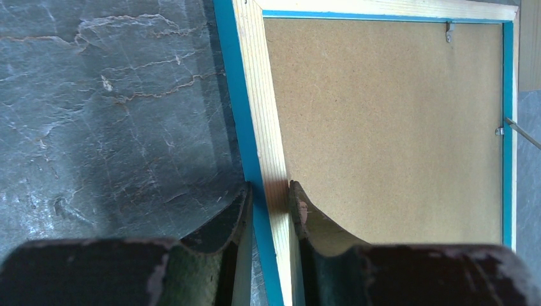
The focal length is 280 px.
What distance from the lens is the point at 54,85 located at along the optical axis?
0.105 metres

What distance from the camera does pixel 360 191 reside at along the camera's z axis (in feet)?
0.643

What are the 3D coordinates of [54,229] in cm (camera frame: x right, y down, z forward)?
(-8.7, 3.0, 10.8)

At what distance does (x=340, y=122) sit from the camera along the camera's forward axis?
0.179m

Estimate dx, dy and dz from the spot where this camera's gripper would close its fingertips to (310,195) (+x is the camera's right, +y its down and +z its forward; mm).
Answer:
(24, 7, 22)

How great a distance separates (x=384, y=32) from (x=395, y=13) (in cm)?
1.5

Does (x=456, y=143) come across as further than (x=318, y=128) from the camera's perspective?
Yes

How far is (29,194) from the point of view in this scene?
0.103 metres

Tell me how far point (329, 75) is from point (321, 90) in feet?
0.038

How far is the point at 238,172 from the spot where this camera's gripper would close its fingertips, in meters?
0.020

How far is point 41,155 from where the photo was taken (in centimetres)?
10.4

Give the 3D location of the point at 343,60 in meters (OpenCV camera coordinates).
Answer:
(0.044, -0.060, 0.175)

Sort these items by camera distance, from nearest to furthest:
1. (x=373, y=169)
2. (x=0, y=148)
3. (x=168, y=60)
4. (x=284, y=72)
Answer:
1. (x=0, y=148)
2. (x=168, y=60)
3. (x=284, y=72)
4. (x=373, y=169)

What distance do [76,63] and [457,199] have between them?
319mm

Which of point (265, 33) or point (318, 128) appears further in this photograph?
point (318, 128)

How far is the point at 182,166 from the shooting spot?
0.437 feet

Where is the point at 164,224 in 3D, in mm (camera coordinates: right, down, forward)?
(-53, 34, 130)

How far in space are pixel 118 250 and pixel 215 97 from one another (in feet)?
0.373

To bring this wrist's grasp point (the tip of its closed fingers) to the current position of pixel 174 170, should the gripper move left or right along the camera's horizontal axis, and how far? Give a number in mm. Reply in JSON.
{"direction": "left", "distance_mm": 46}

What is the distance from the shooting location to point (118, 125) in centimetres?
11.7

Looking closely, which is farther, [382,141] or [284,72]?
[382,141]

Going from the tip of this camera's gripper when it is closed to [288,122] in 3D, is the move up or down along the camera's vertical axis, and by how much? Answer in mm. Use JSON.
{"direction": "up", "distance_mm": 36}

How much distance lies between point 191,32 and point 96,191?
0.083 metres

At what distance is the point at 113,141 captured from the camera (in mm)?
117

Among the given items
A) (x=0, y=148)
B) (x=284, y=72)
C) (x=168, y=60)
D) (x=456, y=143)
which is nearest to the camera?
(x=0, y=148)

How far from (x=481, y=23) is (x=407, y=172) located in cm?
17.3

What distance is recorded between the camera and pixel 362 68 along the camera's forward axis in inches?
7.26
